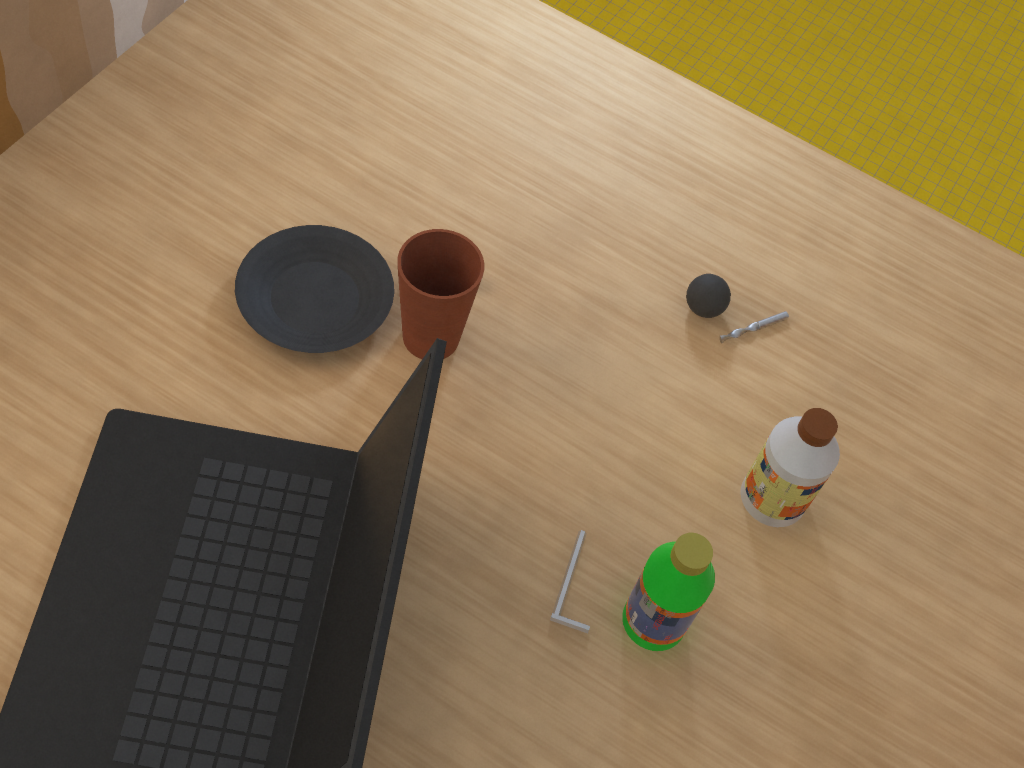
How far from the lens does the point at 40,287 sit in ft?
4.014

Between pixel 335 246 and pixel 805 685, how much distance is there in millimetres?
587

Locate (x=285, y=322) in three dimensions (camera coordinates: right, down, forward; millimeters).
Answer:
(-209, -57, 1232)

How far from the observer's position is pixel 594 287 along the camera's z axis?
130.5 cm

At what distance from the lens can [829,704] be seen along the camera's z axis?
1.105 meters

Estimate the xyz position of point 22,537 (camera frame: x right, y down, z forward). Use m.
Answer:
(-0.401, 0.126, 1.093)

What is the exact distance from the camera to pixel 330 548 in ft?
3.639

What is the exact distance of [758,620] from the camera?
113.7 centimetres

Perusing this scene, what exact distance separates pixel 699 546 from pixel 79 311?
1.981 ft

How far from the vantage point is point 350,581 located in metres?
1.005

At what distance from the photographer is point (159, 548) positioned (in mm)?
1090

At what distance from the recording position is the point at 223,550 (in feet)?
3.596

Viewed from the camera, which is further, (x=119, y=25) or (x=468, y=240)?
(x=119, y=25)

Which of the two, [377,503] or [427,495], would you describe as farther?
[427,495]

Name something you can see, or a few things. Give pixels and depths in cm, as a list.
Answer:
- bottle (670,592): 102.6 cm

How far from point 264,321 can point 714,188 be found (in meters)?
0.494

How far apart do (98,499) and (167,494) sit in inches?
2.19
